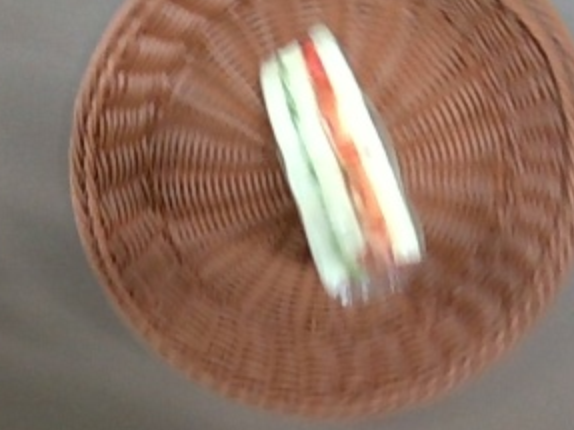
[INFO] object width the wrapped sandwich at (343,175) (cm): 6
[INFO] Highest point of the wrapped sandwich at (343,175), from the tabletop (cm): 12
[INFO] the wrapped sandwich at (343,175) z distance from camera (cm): 39
